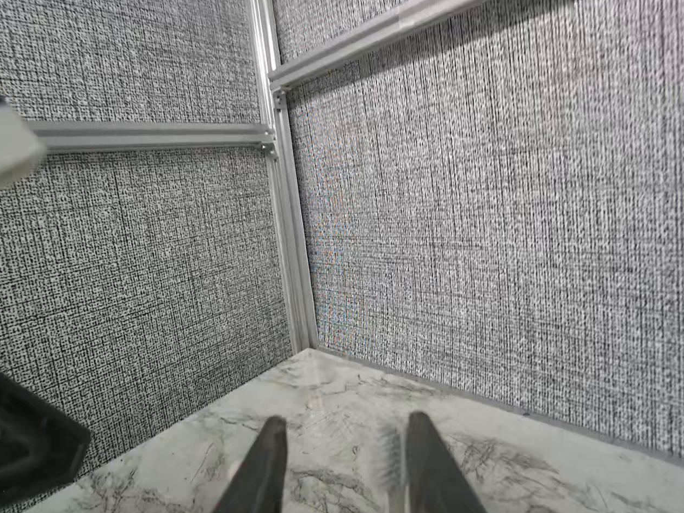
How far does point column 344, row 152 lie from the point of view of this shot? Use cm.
approx. 61.6 cm
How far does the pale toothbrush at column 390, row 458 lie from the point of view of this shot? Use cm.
approx. 42.9 cm
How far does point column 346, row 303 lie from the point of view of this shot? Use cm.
approx. 68.6 cm
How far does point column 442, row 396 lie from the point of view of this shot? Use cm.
approx. 52.3 cm
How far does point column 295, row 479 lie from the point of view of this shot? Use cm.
approx. 42.0 cm
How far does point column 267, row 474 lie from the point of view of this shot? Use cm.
approx. 7.7 cm
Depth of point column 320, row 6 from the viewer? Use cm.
approx. 57.8 cm
